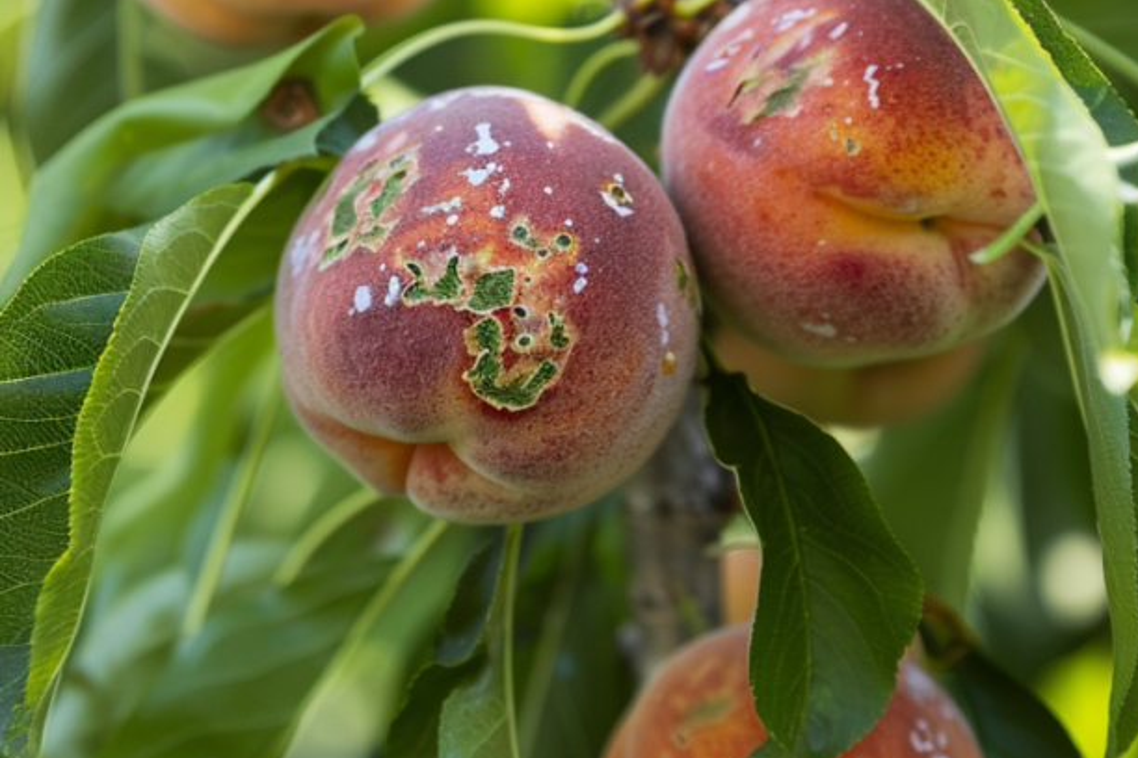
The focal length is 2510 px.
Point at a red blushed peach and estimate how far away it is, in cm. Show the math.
Pixel: (489, 309)
Edges: (482, 88), (497, 522)
Apparent size = √((497 − 482)² + (522 − 88)²) = 434 px
Actual size ≈ 6.3 cm
Depth = focal length × actual size / apparent size = 2510 × 6.3 / 434 = 36.4 cm
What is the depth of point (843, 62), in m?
0.374
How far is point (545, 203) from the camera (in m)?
0.365
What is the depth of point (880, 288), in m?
0.382
